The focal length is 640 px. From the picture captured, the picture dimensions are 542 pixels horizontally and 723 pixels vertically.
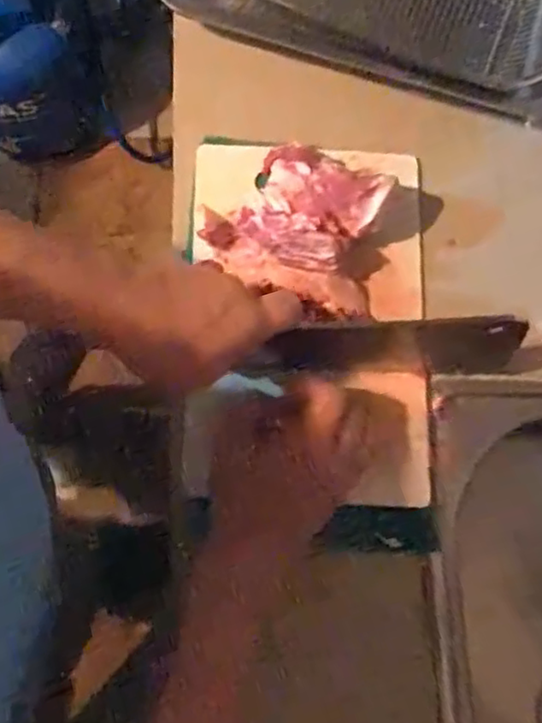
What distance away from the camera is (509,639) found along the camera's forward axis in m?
0.758

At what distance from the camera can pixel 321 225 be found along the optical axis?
465 mm

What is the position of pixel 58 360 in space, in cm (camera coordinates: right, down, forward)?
(-12.7, -0.4, 36.4)

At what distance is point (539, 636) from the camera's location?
745 millimetres

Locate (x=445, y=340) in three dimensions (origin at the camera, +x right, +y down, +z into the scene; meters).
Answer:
(0.113, -0.019, 0.451)

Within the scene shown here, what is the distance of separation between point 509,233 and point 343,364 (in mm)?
369

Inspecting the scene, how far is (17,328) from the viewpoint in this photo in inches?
13.63

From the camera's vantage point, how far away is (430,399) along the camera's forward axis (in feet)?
1.723

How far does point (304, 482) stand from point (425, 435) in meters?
0.100

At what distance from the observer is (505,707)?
728 mm

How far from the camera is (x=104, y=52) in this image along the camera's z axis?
1098 millimetres

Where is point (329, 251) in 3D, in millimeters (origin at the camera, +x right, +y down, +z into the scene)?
(39, -85, 469)

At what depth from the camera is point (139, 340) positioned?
0.376 m

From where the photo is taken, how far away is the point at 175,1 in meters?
0.504
